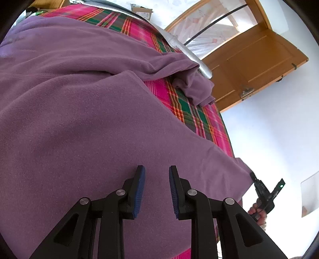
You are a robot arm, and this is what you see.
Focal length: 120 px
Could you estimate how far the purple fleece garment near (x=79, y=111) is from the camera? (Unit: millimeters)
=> About 95 millimeters.
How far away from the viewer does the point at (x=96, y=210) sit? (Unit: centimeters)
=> That's 6 centimeters.
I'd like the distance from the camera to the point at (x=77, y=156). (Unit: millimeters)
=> Looks like 87 millimeters.
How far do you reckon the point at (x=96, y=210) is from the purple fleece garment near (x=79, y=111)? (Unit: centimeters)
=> Close to 9 centimeters.
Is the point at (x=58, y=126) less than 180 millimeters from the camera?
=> Yes.
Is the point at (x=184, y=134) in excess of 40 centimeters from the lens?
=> No.
